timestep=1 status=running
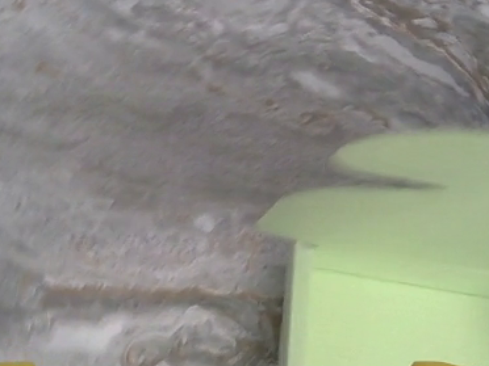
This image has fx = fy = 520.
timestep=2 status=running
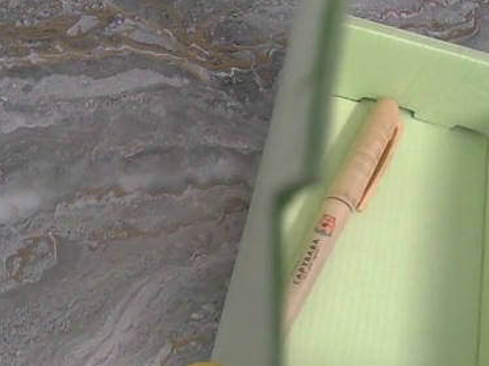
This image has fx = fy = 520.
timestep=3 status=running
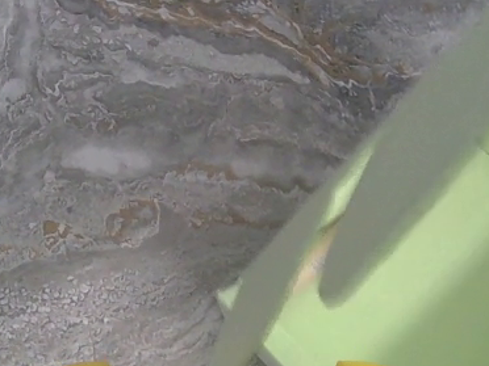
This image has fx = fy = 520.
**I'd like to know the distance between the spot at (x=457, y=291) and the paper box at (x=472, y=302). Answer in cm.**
0.8

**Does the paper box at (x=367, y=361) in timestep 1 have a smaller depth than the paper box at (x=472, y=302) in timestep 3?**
no

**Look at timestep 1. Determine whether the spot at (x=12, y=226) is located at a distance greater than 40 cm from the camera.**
no

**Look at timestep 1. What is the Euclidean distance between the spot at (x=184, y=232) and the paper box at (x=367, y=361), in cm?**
11.6

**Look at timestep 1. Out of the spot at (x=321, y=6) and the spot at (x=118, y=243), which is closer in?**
spot at (x=118, y=243)

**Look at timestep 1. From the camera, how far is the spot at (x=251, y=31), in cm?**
32.7

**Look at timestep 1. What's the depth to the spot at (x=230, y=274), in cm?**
26.9

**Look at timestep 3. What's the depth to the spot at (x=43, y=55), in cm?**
19.9

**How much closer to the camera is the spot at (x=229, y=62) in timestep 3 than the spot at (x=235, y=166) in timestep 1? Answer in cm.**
6.1

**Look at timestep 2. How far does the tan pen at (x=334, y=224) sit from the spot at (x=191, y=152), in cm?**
7.2

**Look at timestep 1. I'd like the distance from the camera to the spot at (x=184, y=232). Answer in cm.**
27.3

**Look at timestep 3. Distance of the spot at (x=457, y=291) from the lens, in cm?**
22.1

